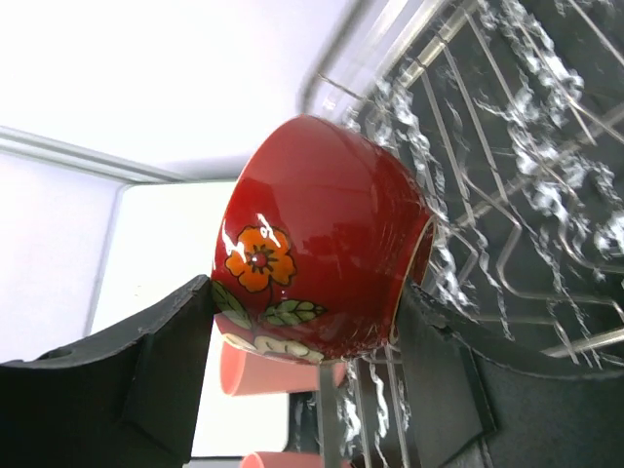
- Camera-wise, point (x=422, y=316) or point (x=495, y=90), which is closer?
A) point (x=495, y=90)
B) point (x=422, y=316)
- B) point (x=422, y=316)
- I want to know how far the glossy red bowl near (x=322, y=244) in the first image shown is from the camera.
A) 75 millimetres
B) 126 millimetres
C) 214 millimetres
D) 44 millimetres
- B) 126 millimetres
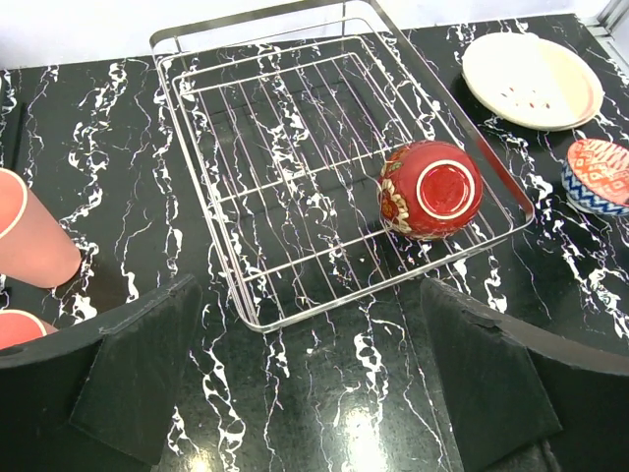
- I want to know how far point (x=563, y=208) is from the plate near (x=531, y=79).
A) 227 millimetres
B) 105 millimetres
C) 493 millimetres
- A) 227 millimetres
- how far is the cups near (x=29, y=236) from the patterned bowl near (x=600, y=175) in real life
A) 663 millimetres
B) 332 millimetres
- A) 663 millimetres
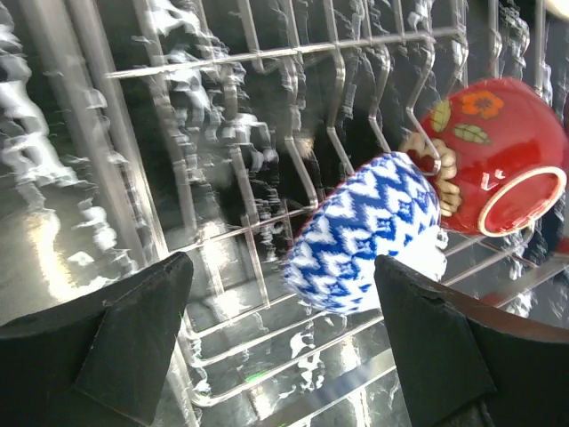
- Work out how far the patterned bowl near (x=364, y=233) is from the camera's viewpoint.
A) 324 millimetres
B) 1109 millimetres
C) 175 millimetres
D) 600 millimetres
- C) 175 millimetres
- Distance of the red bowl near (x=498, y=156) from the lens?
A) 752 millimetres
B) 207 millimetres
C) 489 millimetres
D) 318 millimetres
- B) 207 millimetres
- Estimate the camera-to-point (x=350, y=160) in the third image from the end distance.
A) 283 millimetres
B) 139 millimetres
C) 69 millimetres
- B) 139 millimetres
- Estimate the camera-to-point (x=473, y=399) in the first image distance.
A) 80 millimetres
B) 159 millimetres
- A) 80 millimetres
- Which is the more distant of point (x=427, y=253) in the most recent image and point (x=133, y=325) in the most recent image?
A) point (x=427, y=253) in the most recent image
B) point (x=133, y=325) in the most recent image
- A) point (x=427, y=253) in the most recent image
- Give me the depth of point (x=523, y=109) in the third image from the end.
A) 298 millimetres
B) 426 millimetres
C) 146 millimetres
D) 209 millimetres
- A) 298 millimetres
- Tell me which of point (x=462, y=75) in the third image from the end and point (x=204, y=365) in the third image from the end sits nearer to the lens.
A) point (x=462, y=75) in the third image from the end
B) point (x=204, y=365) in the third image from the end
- B) point (x=204, y=365) in the third image from the end
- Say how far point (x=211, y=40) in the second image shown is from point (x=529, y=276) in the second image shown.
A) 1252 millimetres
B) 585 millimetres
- B) 585 millimetres
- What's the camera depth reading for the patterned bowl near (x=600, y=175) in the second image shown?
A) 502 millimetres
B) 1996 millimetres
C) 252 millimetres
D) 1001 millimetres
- A) 502 millimetres
